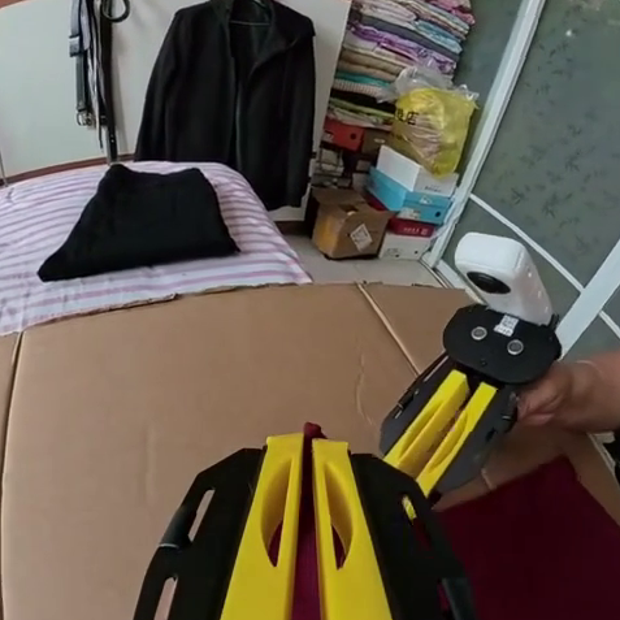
Depth check: is the spot at pixel (x=137, y=268) in front of the spot at pixel (x=393, y=232) from the camera's point of view?
yep
Depth check: is the spot at pixel (x=26, y=224) in front of the spot at pixel (x=586, y=286) from the camera's point of view?
yep
Depth check: is the spot at pixel (x=27, y=263) in front of the spot at pixel (x=553, y=229) from the camera's point of view?
yep
What distance separates the spot at pixel (x=66, y=282) from the camera? Roughly is fine.
901 millimeters.
